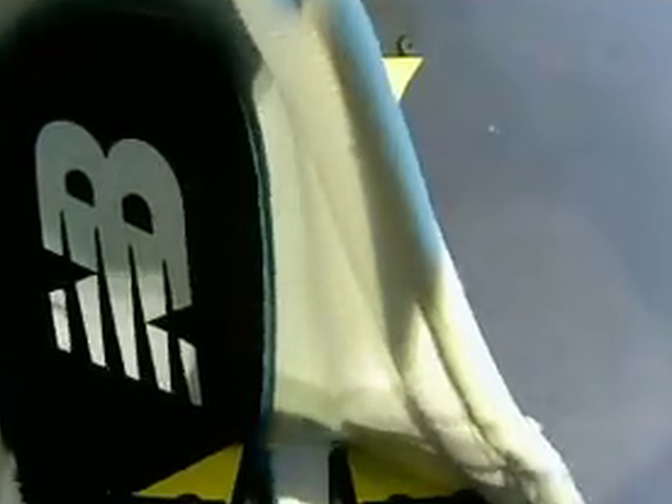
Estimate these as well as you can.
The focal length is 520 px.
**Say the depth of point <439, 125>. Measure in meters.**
0.158 m

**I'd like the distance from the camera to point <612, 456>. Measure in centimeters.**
19.4 cm

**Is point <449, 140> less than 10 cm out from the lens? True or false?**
false

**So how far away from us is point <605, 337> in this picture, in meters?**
0.187 m

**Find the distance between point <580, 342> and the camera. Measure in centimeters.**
18.2 cm

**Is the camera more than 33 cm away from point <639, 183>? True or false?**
false

